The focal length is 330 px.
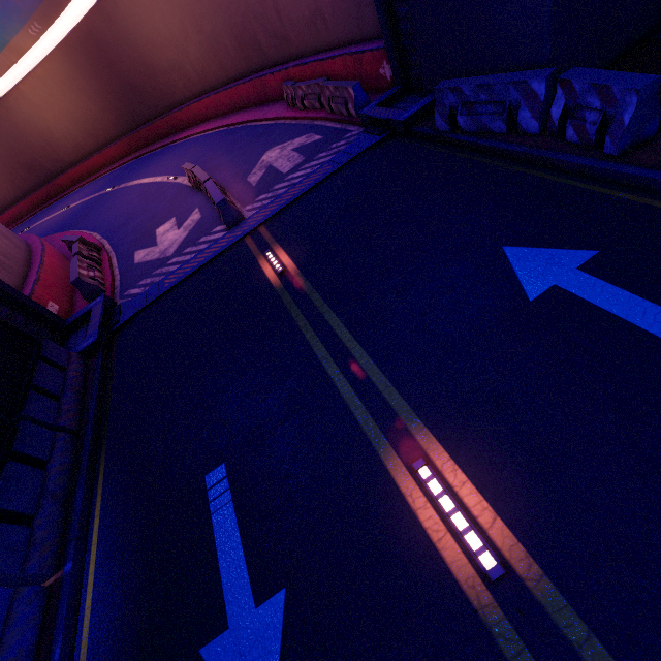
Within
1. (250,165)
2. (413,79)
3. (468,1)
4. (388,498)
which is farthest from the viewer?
(250,165)

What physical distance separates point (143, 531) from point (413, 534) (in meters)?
3.96

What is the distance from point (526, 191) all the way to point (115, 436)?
347 inches

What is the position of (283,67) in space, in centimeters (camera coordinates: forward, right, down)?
(1535, -218, -1221)

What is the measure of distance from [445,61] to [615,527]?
9.63 metres

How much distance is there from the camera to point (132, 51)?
22156 millimetres

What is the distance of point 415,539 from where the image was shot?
3361 mm

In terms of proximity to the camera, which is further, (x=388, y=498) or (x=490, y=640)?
(x=388, y=498)

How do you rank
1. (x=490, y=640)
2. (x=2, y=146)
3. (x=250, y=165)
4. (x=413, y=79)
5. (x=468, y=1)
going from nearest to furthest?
1. (x=490, y=640)
2. (x=468, y=1)
3. (x=413, y=79)
4. (x=250, y=165)
5. (x=2, y=146)

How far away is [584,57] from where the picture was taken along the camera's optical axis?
247 inches

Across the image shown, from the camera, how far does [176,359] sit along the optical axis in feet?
23.4

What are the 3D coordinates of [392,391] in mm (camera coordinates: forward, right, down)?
(4473, 846, 832)

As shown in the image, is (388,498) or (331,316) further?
(331,316)

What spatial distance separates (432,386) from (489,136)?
18.9 feet

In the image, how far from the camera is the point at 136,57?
22.4m

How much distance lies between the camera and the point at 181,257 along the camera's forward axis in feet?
34.4

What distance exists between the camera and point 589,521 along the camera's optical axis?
9.53ft

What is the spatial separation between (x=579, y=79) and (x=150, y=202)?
56.8 ft

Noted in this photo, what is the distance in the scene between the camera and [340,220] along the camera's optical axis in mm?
7738

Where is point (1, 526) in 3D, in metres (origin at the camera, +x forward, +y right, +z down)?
(4.65, -4.63, 2.75)

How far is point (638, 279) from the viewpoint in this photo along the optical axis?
399 centimetres

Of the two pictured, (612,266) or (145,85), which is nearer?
(612,266)

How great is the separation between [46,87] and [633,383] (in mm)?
40655
